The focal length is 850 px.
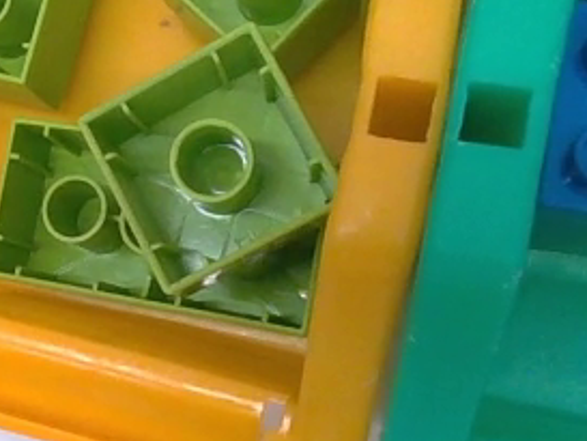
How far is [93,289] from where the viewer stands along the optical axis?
0.154m

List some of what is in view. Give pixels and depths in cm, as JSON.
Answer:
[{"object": "orange bin", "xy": [24, 364], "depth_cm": 13.4}]

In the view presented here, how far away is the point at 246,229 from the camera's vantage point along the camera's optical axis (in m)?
0.138

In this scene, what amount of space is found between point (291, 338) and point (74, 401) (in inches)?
1.91

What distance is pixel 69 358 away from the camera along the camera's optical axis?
132 millimetres

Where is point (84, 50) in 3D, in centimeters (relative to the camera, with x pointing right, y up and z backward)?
(-4.6, 3.8, -18.6)

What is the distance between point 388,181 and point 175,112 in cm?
5.6

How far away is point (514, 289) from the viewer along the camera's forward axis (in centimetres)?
9.3

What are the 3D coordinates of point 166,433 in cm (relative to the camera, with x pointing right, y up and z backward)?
(-2.1, -3.5, -13.5)

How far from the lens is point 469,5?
99 mm

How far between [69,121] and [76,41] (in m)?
0.017

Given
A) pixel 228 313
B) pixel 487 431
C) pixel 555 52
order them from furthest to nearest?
pixel 228 313
pixel 487 431
pixel 555 52

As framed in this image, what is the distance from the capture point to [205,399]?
0.423 ft

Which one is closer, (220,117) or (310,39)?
(220,117)

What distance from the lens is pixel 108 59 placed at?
185mm

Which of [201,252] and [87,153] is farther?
[87,153]

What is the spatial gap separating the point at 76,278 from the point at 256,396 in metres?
0.052

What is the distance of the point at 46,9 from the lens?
0.163 metres
